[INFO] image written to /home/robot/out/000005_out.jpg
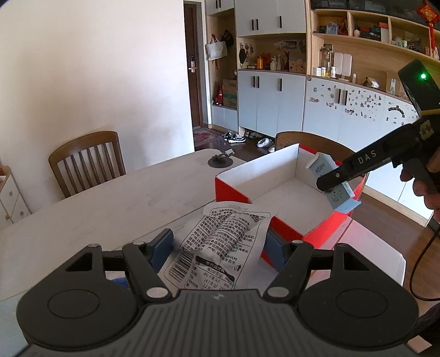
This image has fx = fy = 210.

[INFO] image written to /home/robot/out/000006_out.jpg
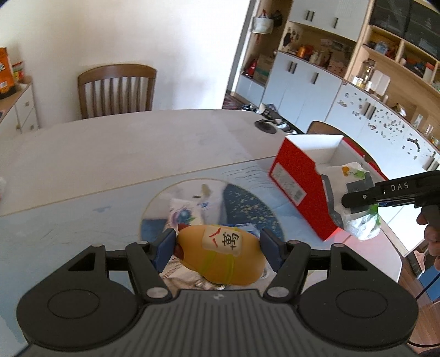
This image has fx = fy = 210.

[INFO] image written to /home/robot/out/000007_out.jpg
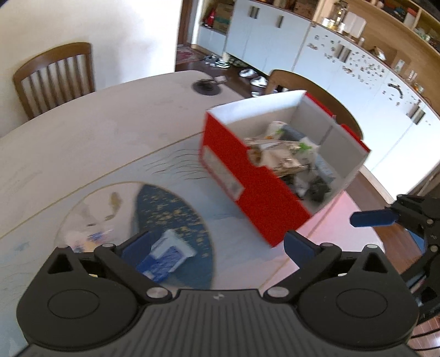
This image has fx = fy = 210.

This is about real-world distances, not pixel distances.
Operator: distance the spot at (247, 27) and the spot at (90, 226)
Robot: 247.6 cm
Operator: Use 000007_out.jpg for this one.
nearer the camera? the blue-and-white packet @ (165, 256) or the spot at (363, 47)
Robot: the blue-and-white packet @ (165, 256)
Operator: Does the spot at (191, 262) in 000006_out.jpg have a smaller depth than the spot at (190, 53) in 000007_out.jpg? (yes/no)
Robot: yes
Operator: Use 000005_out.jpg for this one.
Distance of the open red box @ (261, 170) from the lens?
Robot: 47.0 cm
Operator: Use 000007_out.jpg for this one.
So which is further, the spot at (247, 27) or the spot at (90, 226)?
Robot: the spot at (247, 27)
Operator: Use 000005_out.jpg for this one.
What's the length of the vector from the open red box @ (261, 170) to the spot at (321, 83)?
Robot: 171.7 cm
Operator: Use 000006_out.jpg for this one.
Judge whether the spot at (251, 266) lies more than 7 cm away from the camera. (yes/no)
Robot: yes
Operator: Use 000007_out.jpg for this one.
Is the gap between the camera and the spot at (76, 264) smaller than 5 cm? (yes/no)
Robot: no
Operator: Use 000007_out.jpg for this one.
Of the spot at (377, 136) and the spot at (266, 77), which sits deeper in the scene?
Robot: the spot at (266, 77)
